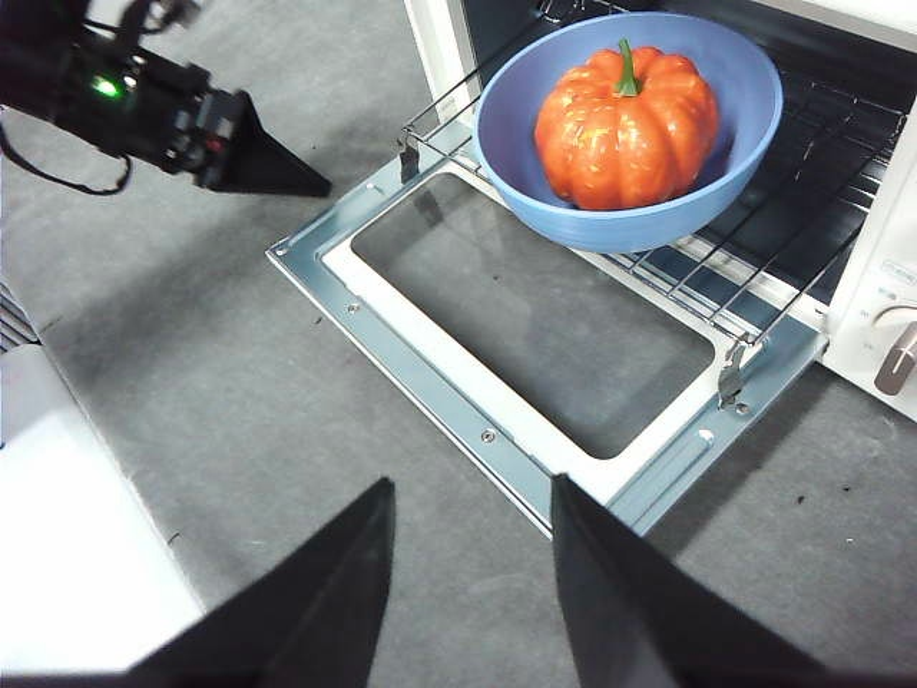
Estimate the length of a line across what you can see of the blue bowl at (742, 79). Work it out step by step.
Actual size ~ 12.5 cm
Edge pixels: (500, 194), (768, 60)
Size in the image = sqrt((768 - 500)**2 + (194 - 60)**2) = 300 px
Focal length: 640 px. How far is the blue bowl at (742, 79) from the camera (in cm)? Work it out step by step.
Depth = focal length * actual size / size in the image = 640 * 12.5 / 300 = 26.7 cm
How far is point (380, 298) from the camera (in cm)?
38.5
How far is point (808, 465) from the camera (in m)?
0.321
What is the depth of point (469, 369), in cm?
34.6
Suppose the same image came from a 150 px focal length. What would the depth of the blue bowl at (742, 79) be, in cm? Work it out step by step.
Depth = focal length * actual size / size in the image = 150 * 12.5 / 300 = 6.2 cm
